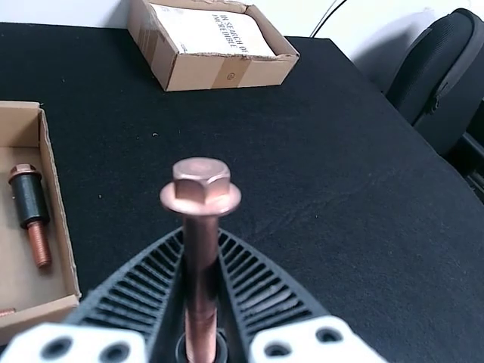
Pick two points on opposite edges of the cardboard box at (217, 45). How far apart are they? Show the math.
True size ≈ 20.1 cm
Endpoints: (138, 45), (291, 45)
Size in pixels = 291 − 138 = 153 px
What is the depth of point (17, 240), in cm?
23.1
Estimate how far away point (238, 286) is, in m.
0.09
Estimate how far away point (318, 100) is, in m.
0.51
